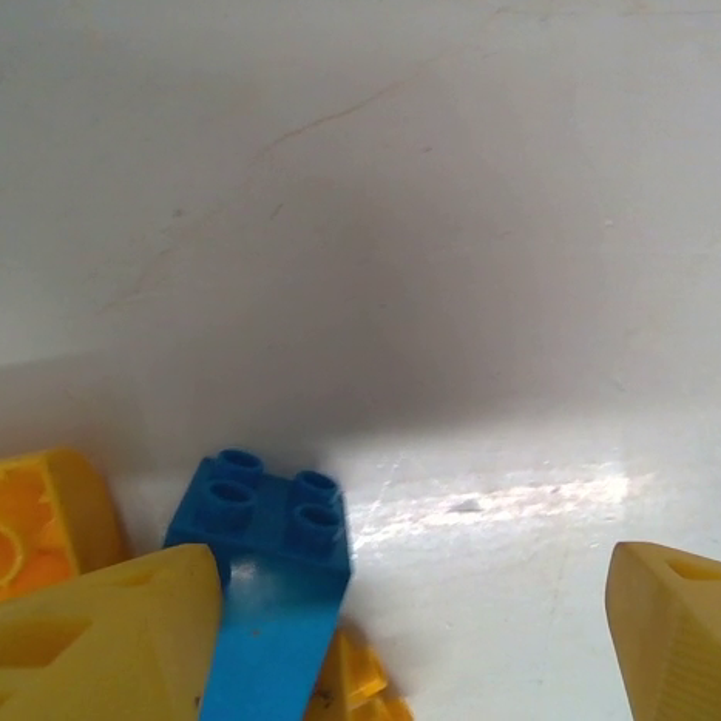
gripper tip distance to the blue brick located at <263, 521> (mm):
29
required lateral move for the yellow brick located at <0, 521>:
left
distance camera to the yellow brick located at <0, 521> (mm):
103
